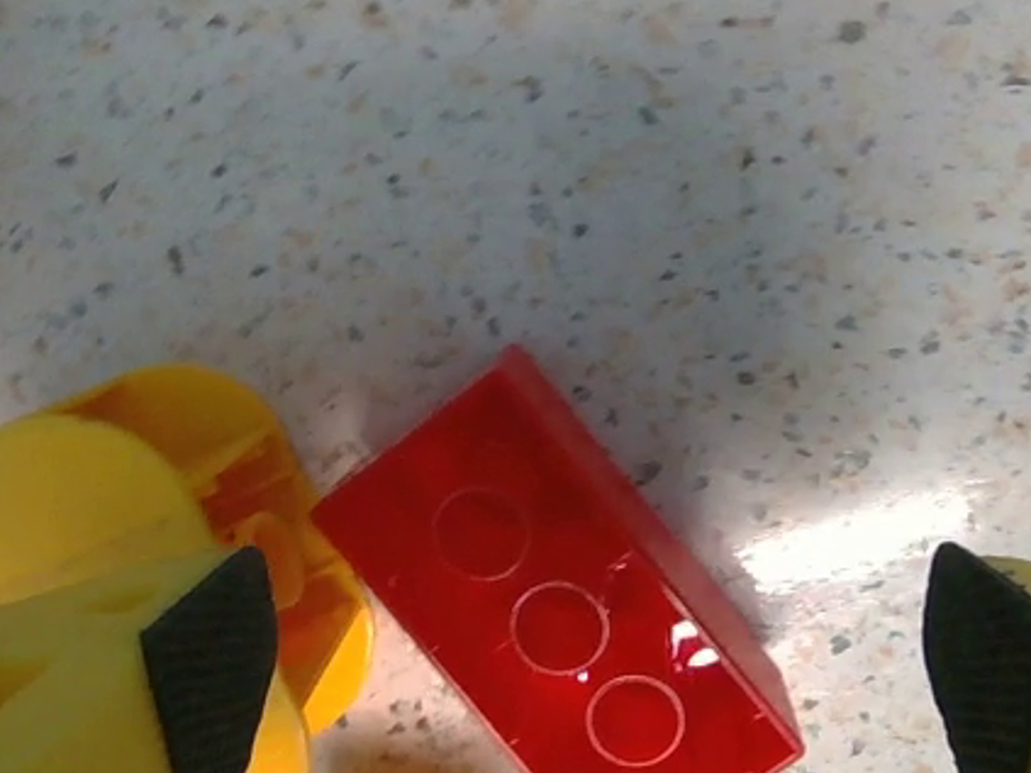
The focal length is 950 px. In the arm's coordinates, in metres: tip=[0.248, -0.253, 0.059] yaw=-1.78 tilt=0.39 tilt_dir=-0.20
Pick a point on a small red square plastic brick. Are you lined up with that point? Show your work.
Small red square plastic brick: pixel (520, 559)
Where the gripper would land: (602, 513)
Offset right in the picture ≈ -0.011 m
Offset up in the picture ≈ -0.006 m
Picture right, in the arm's axes = (cos(yaw), sin(yaw)) = (cos(-1.78), sin(-1.78)) = (-0.208, -0.978)
Picture up, in the arm's axes = (-sin(yaw), cos(yaw)) = (0.978, -0.208)
Move = offset right × picture right + offset up × picture up = -0.011 × (-0.208, -0.978) + (-0.006) × (0.978, -0.208) = (-0.004, 0.012) m
Goal = tip + move = (0.248, -0.253) + (-0.004, 0.012) = (0.244, -0.241) m
Length of the move = √((-0.004)² + 0.012²) = 0.013 m
Lined up (within 0.02 m)? 0.013 < 0.02, so yes
